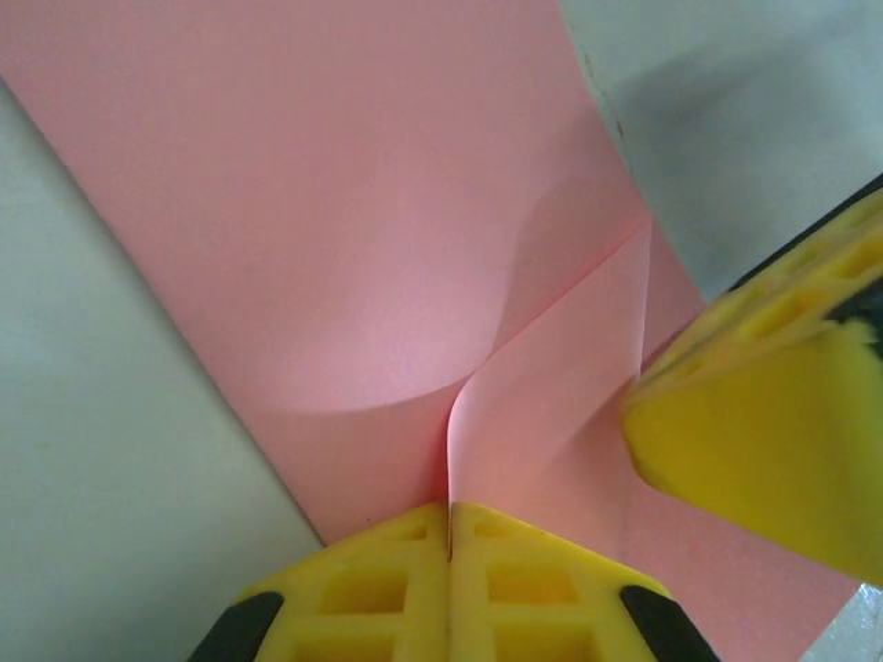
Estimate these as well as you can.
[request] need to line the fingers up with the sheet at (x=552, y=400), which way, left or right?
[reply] In the photo, the sheet at (x=552, y=400) is found to the right of the gripper.
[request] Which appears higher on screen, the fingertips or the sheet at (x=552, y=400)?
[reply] The sheet at (x=552, y=400) is higher in the photo.
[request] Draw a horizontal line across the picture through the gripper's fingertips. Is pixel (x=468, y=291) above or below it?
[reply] Pixel (x=468, y=291) appears above the gripper's fingertips in the picture.
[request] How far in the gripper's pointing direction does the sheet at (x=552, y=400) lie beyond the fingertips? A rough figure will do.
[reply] The along-axis distance from the fingertips to the sheet at (x=552, y=400) works out to 1 in.
